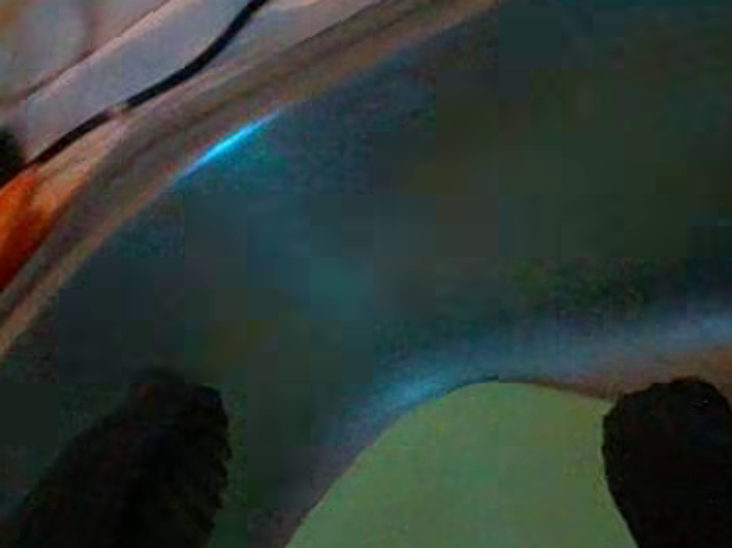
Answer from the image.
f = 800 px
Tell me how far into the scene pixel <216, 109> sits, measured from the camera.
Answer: 0.37 m
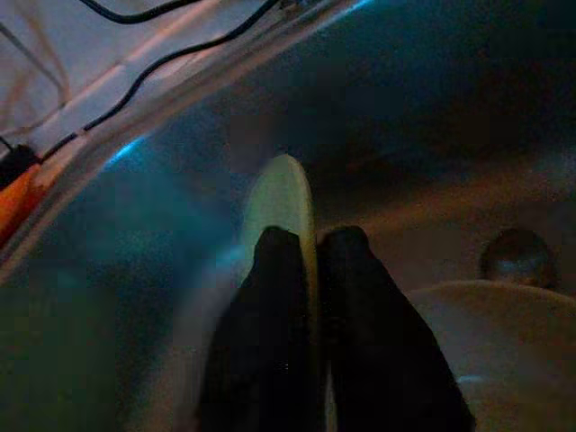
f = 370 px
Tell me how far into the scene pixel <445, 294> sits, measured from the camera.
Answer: 0.20 m
